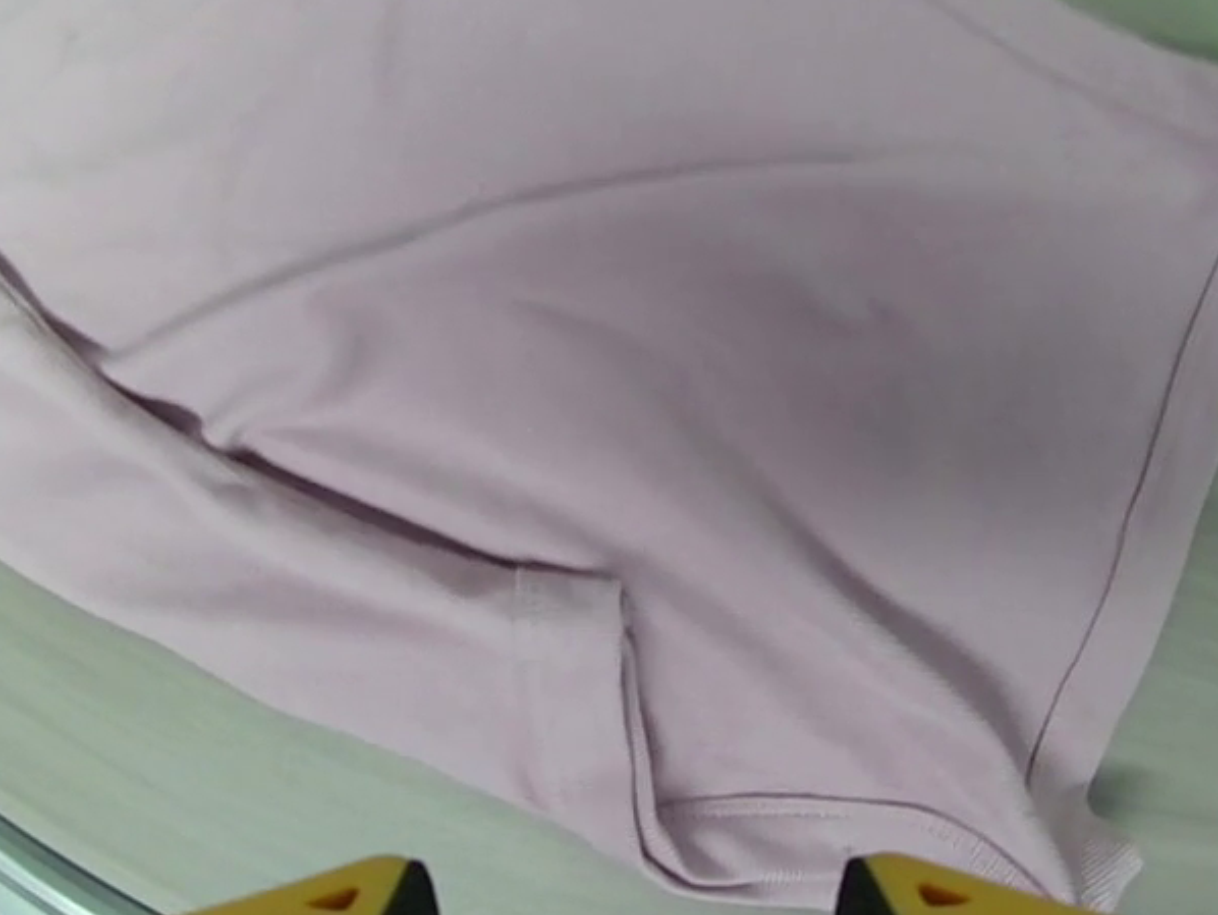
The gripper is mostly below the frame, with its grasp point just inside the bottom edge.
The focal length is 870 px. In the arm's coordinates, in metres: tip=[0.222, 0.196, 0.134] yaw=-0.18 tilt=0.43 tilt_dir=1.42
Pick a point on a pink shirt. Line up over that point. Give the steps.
Pink shirt: at (658, 314)
Where the gripper would land: (668, 645)
Gap right in the picture ≈ -0.002 m
Gap up in the picture ≈ 0.082 m
Picture right, in the arm's axes = (cos(yaw), sin(yaw)) = (cos(-0.18), sin(-0.18)) = (0.984, -0.179)
Picture up, in the arm's axes = (-sin(yaw), cos(yaw)) = (0.179, 0.984)
Move = gap right · picture right + gap up · picture up = -0.002 · (0.984, -0.179) + 0.082 · (0.179, 0.984) = (0.013, 0.081) m
New position = tip + move = (0.222, 0.196) + (0.013, 0.081) = (0.235, 0.277) m
Distance to move = √(0.013² + 0.081²) = 0.082 m
Lined up already (within 0.02 m)? 0.082 ≥ 0.02, so no
